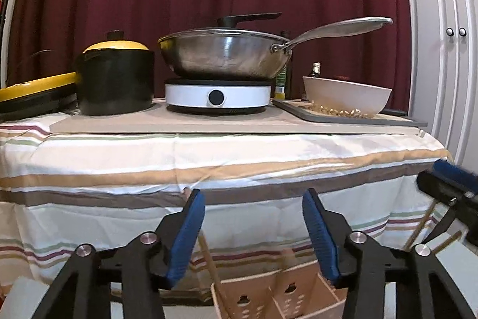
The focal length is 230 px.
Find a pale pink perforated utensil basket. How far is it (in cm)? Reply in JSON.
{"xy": [301, 309], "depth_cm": 25.7}
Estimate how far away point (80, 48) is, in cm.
63.4
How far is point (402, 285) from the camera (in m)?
0.064
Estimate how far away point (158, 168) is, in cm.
32.2
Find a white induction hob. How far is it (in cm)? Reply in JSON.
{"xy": [215, 97], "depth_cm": 41.5}
